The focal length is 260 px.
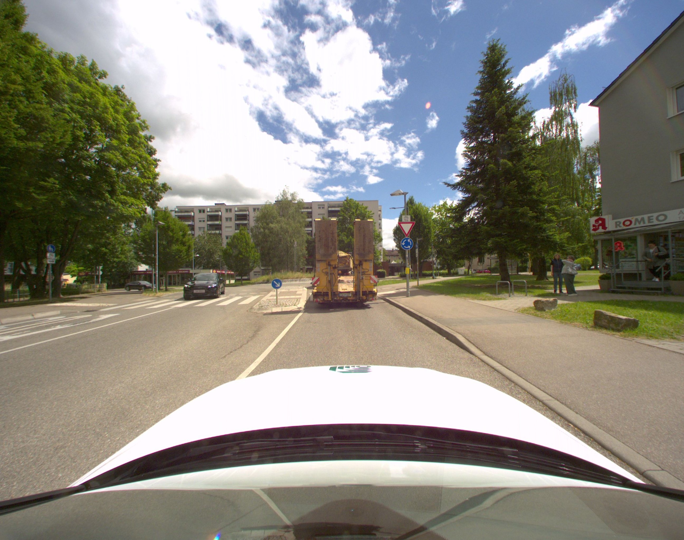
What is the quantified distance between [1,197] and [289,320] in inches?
548

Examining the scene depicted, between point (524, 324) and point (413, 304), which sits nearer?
point (524, 324)

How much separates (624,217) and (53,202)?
2841cm

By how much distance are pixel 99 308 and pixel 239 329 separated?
34.5 feet

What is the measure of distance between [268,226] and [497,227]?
49635 mm

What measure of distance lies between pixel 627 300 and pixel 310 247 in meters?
48.7

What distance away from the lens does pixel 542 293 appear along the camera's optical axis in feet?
38.6

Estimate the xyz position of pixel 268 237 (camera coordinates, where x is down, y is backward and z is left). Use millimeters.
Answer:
(-6340, -53940, 16514)

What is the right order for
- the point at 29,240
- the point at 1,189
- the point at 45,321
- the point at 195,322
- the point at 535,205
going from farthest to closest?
the point at 29,240
the point at 535,205
the point at 1,189
the point at 45,321
the point at 195,322

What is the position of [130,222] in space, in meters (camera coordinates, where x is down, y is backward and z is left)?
(-3.02, -17.07, 14.41)

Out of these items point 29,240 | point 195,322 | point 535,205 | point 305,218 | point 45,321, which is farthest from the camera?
point 305,218

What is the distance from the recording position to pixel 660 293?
969 cm

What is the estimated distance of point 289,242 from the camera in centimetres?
5328

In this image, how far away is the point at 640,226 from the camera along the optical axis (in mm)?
11638

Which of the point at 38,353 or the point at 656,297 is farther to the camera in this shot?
the point at 656,297

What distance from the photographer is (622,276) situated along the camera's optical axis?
11.2 meters

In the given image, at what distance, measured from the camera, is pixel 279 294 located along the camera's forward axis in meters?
15.9

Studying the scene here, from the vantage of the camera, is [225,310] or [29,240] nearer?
[225,310]

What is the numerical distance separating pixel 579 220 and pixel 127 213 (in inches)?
1140

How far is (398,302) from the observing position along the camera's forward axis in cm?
1056

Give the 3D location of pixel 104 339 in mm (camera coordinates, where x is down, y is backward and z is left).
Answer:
(1659, -6082, 5764)

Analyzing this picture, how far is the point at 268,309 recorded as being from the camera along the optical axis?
9.69 metres

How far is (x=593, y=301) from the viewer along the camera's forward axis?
27.6ft
